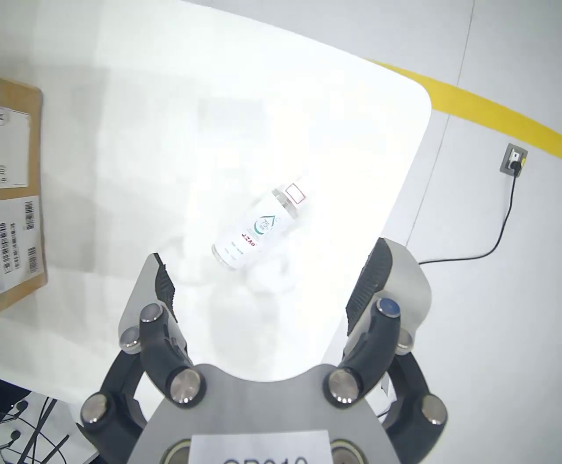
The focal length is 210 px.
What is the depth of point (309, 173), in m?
0.229
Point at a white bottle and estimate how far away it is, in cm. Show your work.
Position in the image: (275, 212)
Edges: (218, 260), (303, 189)
Span in the image = √((303 - 218)² + (260 - 189)²) = 111 px
True span ≈ 10.9 cm
Depth = focal length × true span / span in the image = 210 × 10.9 / 111 = 20.6 cm
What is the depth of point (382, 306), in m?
0.071
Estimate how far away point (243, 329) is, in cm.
28.4
